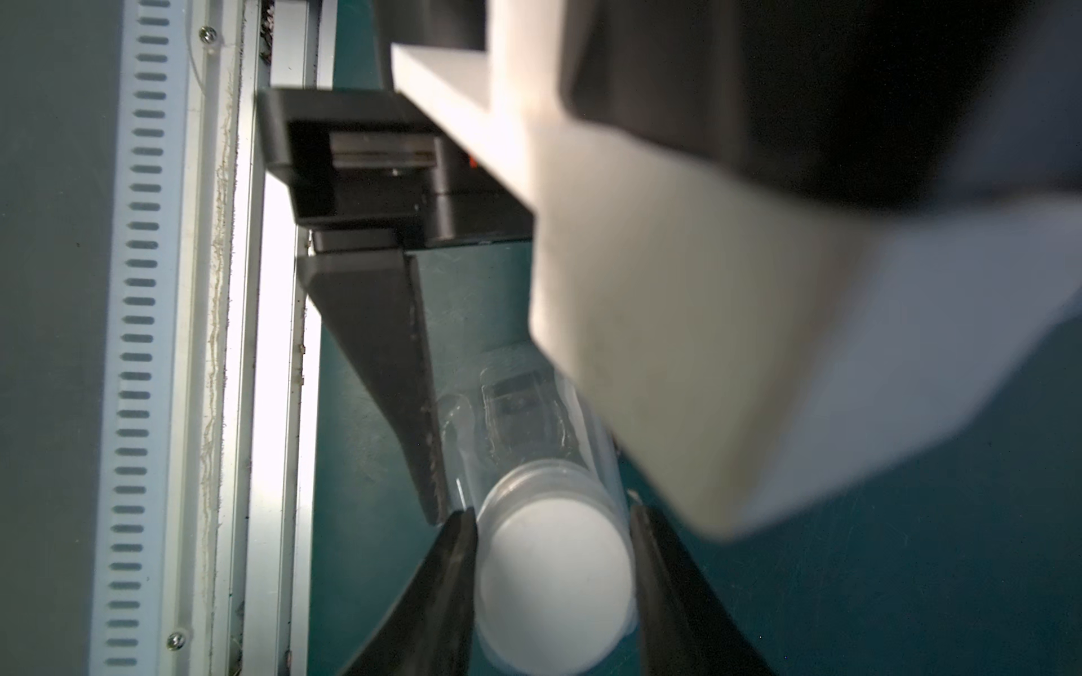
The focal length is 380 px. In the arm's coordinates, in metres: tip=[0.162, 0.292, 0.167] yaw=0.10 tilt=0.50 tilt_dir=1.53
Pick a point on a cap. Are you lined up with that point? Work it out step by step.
Cap: pixel (556, 585)
Where the gripper would land: (544, 532)
Gap right in the picture ≈ 0.001 m
Gap up in the picture ≈ -0.006 m
Picture right, in the arm's axes = (cos(yaw), sin(yaw)) = (cos(0.10), sin(0.10)) = (0.995, 0.100)
Picture up, in the arm's axes = (-sin(yaw), cos(yaw)) = (-0.100, 0.995)
Move = gap right * picture right + gap up * picture up = 0.001 * (0.995, 0.100) + (-0.006) * (-0.100, 0.995) = (0.002, -0.006) m
Goal = tip + move = (0.162, 0.292) + (0.002, -0.006) = (0.164, 0.286) m
Length of the move = sqrt(0.002^2 + (-0.006)^2) = 0.006 m
Lined up (within 0.02 m)? 0.006 < 0.02, so yes
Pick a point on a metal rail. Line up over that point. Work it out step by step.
Metal rail: pixel (274, 351)
Where the gripper would land: (544, 532)
Gap right in the picture ≈ -0.164 m
Gap up in the picture ≈ 0.031 m
Picture right, in the arm's axes = (cos(yaw), sin(yaw)) = (cos(0.10), sin(0.10)) = (0.995, 0.100)
Picture up, in the arm's axes = (-sin(yaw), cos(yaw)) = (-0.100, 0.995)
Move = gap right * picture right + gap up * picture up = -0.164 * (0.995, 0.100) + 0.031 * (-0.100, 0.995) = (-0.166, 0.014) m
Goal = tip + move = (0.162, 0.292) + (-0.166, 0.014) = (-0.004, 0.306) m
Length of the move = sqrt((-0.166)^2 + 0.014^2) = 0.167 m
Lined up before moving (within 0.02 m)? 0.167 >= 0.02, so no
